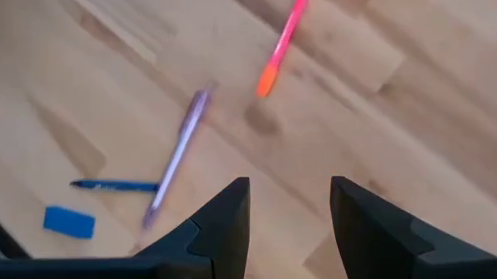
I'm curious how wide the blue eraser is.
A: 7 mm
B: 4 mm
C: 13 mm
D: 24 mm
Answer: D
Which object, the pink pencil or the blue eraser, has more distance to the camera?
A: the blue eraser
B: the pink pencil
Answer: A
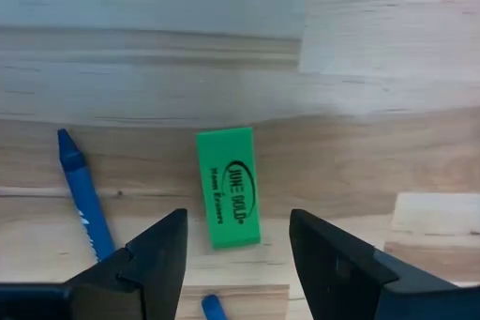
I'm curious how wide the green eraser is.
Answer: 19 mm
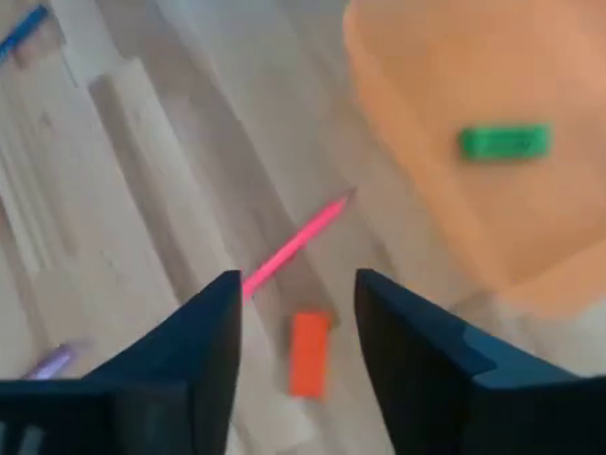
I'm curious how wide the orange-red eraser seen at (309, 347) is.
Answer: 21 mm
